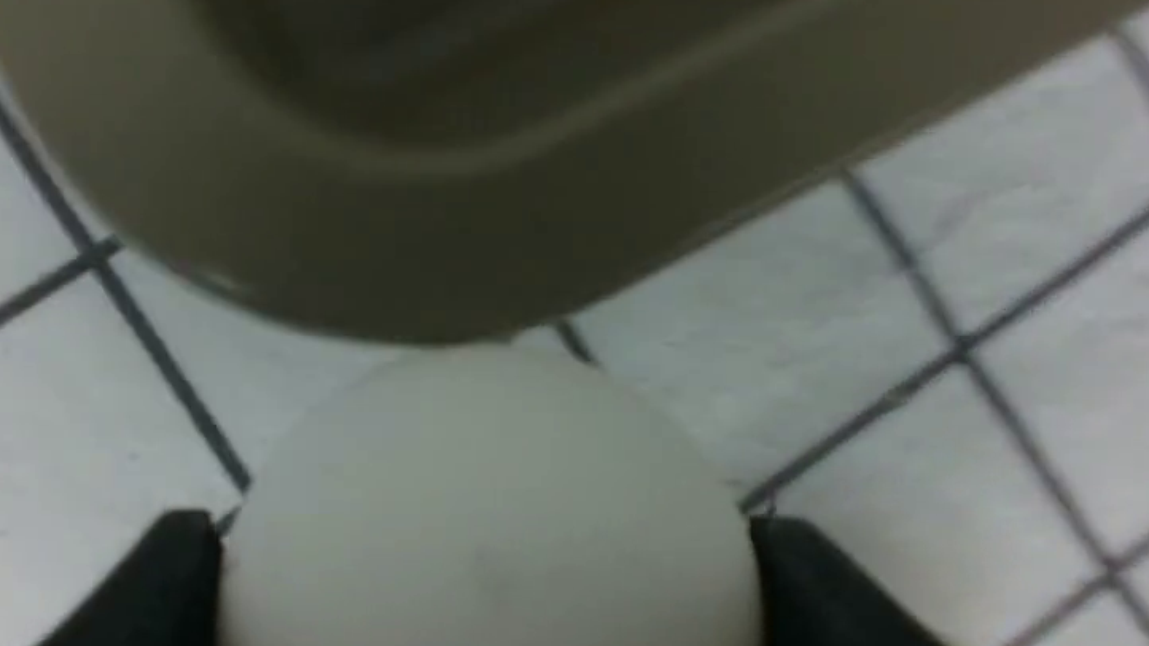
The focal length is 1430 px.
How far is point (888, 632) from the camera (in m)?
0.095
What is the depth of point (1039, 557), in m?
0.192
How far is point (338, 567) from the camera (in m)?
0.094
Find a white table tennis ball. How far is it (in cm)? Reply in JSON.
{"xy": [490, 614], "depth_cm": 9.2}
